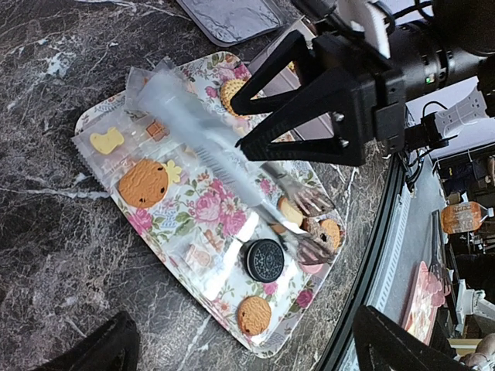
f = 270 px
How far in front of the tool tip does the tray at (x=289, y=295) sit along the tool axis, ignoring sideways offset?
Roughly 6 inches
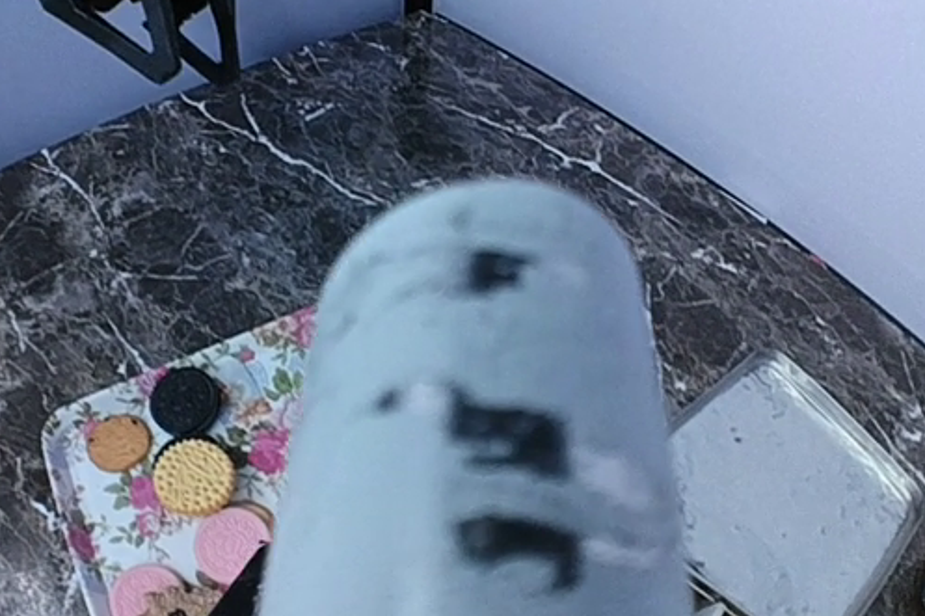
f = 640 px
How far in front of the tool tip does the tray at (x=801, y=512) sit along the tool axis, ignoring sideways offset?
Roughly 7 inches
